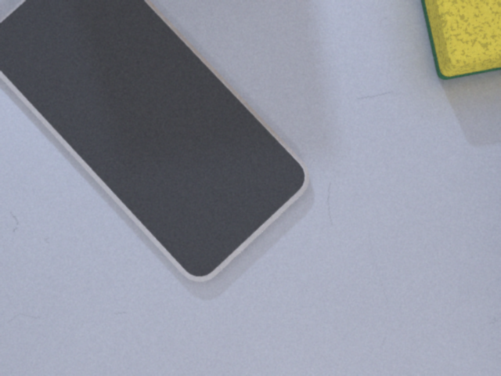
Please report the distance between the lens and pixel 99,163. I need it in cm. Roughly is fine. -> 39
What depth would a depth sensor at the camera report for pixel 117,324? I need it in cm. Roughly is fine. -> 39
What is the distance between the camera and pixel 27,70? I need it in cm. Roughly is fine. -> 40
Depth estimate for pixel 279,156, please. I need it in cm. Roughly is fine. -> 39
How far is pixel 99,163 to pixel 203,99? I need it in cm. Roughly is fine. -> 5
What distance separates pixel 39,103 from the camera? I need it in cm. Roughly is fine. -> 39
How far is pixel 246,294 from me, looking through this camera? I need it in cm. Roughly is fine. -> 39
